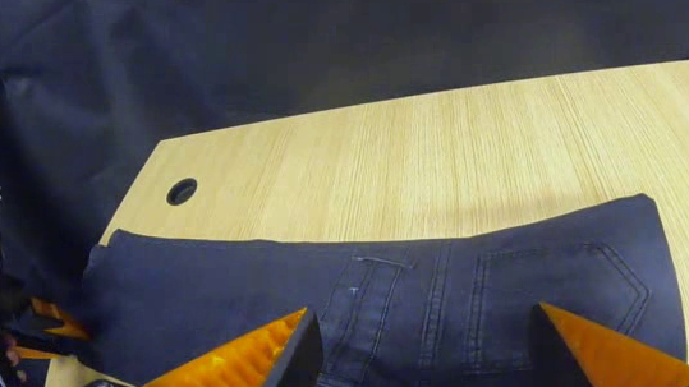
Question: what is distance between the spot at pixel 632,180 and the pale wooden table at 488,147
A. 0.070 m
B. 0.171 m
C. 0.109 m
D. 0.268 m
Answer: B

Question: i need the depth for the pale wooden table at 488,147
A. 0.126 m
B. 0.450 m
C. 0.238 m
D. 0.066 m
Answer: B

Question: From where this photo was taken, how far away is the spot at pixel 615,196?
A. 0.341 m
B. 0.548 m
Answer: A

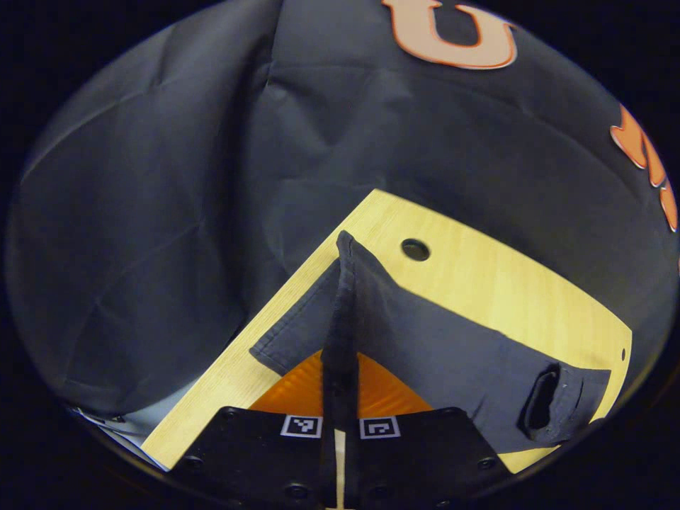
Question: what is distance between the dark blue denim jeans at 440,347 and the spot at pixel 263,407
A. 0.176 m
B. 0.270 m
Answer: A

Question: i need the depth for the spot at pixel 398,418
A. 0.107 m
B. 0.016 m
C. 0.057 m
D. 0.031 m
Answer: C

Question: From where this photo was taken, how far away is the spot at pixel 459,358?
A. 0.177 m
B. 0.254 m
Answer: A

